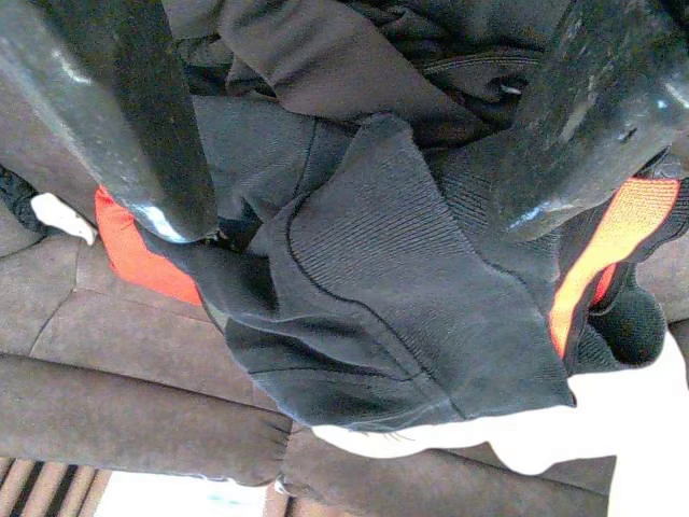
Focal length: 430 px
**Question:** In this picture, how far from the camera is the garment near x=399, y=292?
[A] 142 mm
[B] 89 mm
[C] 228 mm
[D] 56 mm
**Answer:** A

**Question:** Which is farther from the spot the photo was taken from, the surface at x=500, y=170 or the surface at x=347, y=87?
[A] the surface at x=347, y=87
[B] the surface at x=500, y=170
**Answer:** A

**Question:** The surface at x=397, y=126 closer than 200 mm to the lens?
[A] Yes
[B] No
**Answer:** A

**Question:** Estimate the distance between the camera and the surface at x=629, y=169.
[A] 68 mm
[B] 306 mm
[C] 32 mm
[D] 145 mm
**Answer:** A

